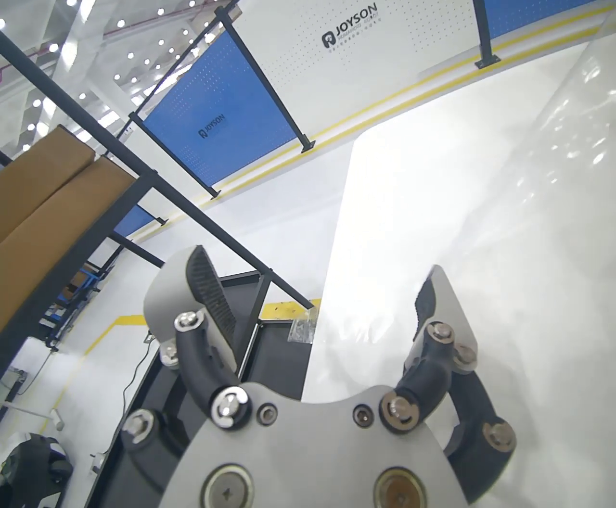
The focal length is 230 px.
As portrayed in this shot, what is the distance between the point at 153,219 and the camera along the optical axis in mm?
2813

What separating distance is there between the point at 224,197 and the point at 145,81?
9.661 ft

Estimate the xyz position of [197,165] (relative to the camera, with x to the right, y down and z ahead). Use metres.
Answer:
(-1.263, -0.949, 2.423)

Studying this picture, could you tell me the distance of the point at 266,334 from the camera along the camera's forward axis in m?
0.925

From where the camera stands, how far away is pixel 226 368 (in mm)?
74

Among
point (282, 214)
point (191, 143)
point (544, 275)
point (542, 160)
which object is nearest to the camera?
point (544, 275)

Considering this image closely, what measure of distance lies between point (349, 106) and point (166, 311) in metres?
2.271

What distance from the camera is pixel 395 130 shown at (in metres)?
0.312

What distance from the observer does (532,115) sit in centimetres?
19.7

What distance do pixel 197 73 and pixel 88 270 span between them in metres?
2.546

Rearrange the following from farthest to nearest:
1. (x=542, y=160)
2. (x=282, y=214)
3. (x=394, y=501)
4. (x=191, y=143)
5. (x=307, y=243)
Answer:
1. (x=191, y=143)
2. (x=282, y=214)
3. (x=307, y=243)
4. (x=542, y=160)
5. (x=394, y=501)

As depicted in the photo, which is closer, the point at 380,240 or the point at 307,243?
the point at 380,240

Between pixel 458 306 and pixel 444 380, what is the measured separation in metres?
0.041

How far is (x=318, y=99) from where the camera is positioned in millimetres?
1890

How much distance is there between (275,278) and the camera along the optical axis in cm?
63.4

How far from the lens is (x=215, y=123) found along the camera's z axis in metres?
2.054

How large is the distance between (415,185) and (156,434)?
0.249m

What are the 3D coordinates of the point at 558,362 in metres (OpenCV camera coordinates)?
(0.117, 0.053, 0.100)

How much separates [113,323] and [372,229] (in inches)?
94.27

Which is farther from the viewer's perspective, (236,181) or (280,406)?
(236,181)

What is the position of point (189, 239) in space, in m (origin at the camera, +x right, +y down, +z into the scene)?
(-1.159, -0.131, 2.098)

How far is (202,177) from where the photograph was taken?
2555 mm

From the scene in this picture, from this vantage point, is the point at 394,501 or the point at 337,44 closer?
the point at 394,501
